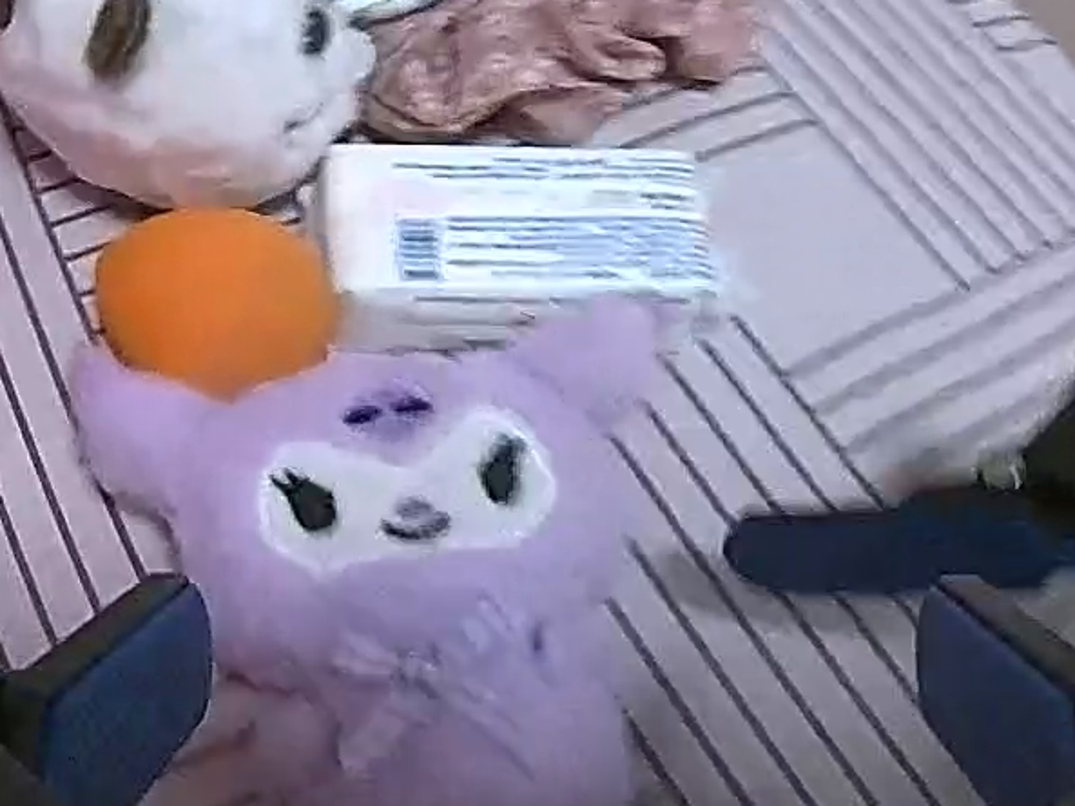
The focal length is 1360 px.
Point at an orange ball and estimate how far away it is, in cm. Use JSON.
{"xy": [214, 307], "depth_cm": 24.1}
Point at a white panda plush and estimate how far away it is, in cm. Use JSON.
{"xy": [165, 35], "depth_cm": 24.1}
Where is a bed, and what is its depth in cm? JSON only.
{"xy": [900, 180], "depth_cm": 33.1}
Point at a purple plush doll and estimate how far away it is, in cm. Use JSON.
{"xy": [437, 596], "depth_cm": 20.3}
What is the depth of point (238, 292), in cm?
24.3
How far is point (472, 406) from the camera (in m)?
0.22
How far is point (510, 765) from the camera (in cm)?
19.3
